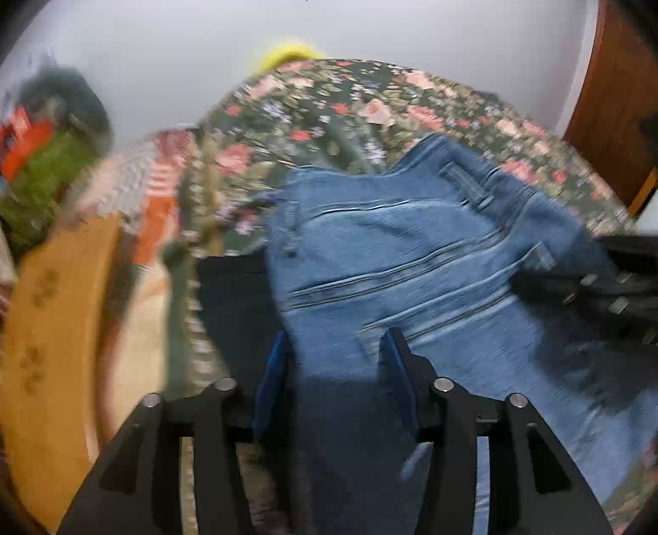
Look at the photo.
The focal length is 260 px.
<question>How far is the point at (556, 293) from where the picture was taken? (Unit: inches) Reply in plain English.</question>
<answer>The point at (556, 293) appears at a camera distance of 3.6 in.</answer>
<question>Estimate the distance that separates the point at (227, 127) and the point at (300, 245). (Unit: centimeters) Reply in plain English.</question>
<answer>The direct distance between the point at (227, 127) and the point at (300, 245) works out to 25.3 cm.</answer>
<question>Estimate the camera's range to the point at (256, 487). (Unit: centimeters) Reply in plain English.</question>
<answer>The depth of the point at (256, 487) is 11.7 cm.</answer>
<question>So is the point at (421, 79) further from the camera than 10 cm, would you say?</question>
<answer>yes</answer>
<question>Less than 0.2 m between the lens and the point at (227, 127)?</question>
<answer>no</answer>
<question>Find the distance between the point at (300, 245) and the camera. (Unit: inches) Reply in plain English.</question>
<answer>The point at (300, 245) is at a depth of 5.6 in.</answer>
